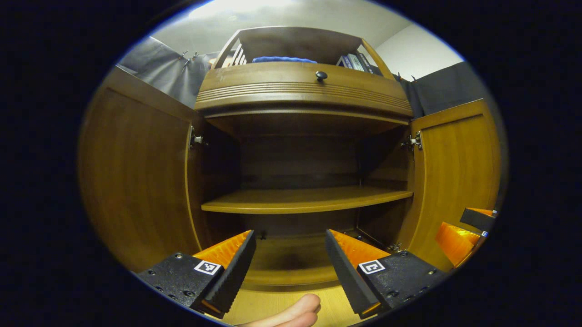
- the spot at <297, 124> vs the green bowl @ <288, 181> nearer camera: not in view
- shoe cabinet pixel: <304, 93>
